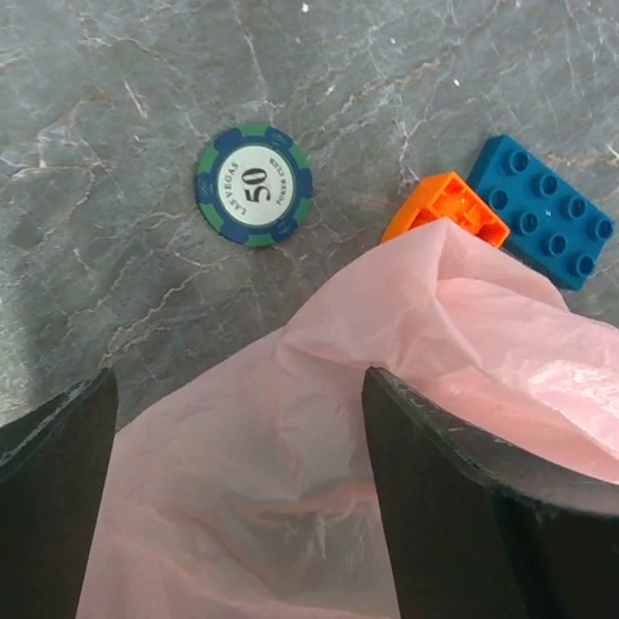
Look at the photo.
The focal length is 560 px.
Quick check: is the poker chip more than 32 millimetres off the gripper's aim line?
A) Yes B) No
B
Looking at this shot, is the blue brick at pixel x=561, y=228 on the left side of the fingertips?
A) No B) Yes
A
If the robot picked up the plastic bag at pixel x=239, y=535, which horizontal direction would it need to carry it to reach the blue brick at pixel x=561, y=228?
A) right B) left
A
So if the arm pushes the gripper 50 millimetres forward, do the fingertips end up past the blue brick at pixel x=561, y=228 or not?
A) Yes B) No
B
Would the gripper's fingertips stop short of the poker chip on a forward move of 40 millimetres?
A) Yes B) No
A
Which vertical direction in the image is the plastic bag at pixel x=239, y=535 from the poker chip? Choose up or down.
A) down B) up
A
